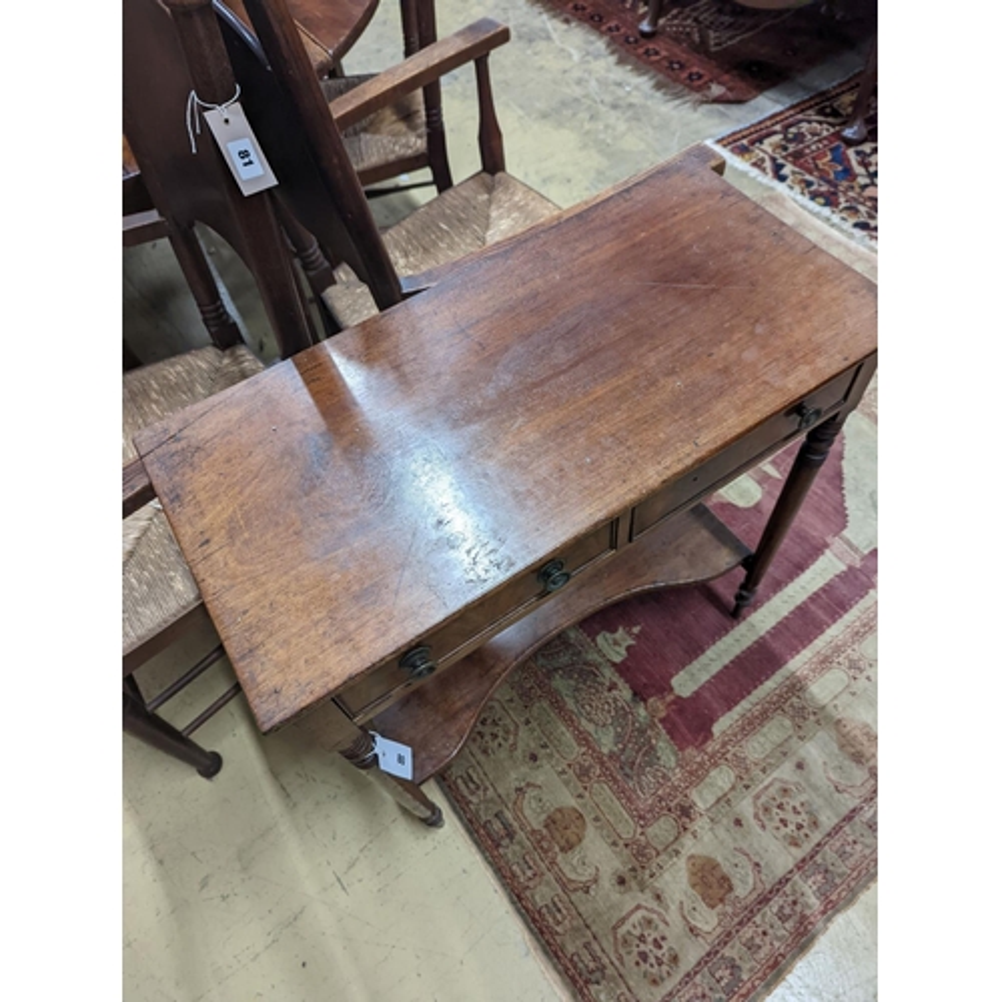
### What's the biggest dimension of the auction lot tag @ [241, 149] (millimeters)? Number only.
100

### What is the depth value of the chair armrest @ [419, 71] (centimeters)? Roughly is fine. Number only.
146

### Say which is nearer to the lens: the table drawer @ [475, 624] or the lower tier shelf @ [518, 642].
table drawer

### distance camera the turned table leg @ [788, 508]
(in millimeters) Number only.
1378

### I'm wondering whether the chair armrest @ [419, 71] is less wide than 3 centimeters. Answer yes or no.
no

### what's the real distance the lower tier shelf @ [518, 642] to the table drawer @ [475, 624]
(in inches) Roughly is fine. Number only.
18

